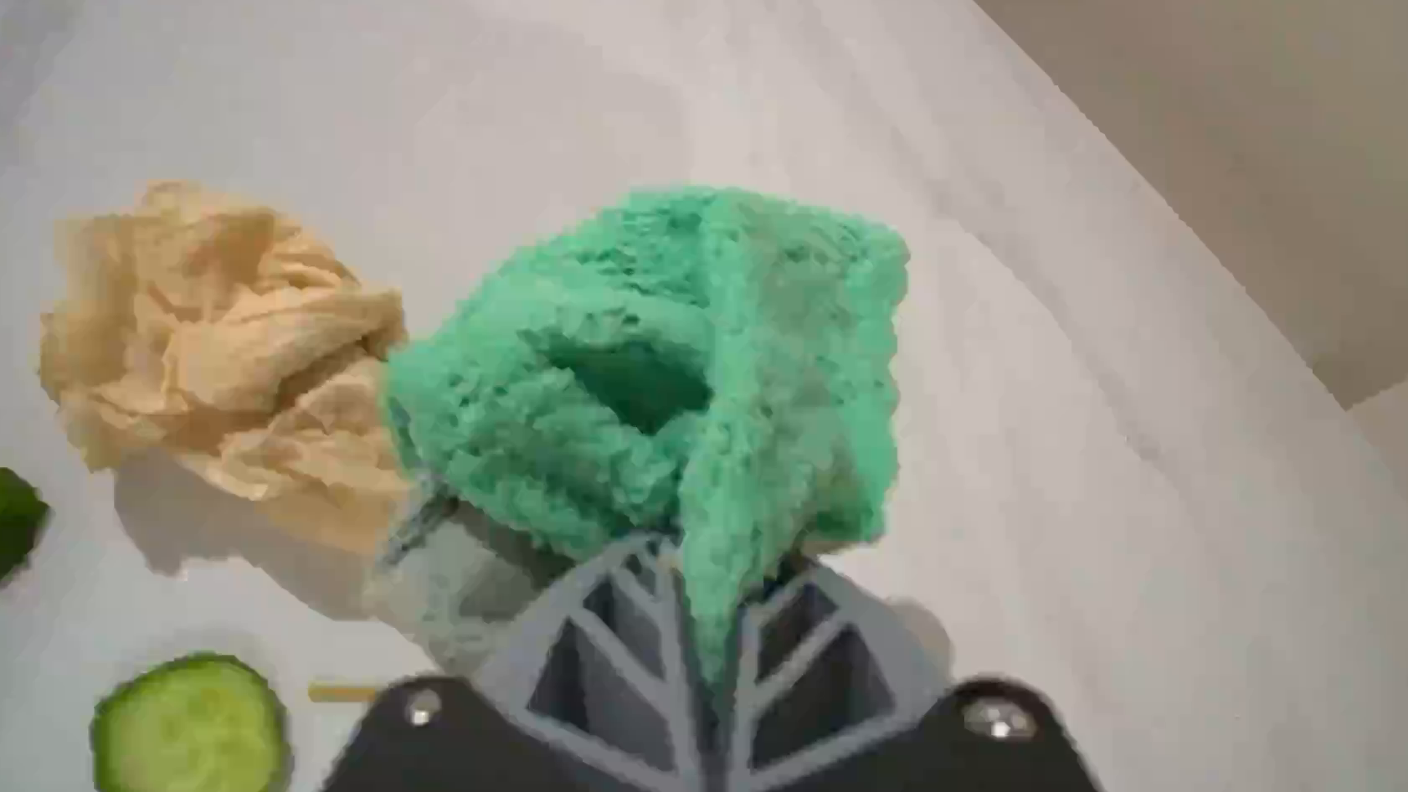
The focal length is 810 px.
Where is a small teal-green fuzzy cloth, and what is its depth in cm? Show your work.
Position in the image: (680, 363)
Endpoints: (515, 252), (882, 512)
Span in pixels = sqrt((882 - 515)^2 + (512 - 252)^2) = 450 px
Actual span ≈ 6.3 cm
Distance = focal length * actual span / span in pixels = 810 * 6.3 / 450 = 11.3 cm
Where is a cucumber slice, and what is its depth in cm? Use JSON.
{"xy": [189, 744], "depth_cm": 12.0}
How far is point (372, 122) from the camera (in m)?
0.22
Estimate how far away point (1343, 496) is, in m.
0.59
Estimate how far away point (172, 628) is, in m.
0.13
